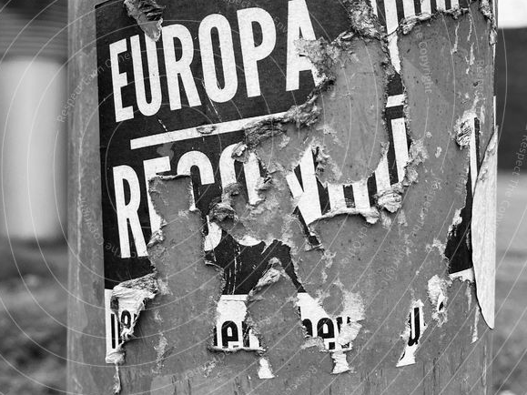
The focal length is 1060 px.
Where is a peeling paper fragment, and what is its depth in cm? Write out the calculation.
Pixel: (486, 231)
Edges: (484, 320), (495, 127)
Size in the image = √((495 - 484)² + (320 - 127)²) = 193 px
True size ≈ 5.0 cm
Distance = focal length × true size / size in the image = 1060 × 5.0 / 193 = 27.5 cm
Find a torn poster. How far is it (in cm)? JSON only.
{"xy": [240, 88], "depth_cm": 24.9}
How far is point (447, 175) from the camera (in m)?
0.260
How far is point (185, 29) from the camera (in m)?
0.253
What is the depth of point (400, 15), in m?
0.252
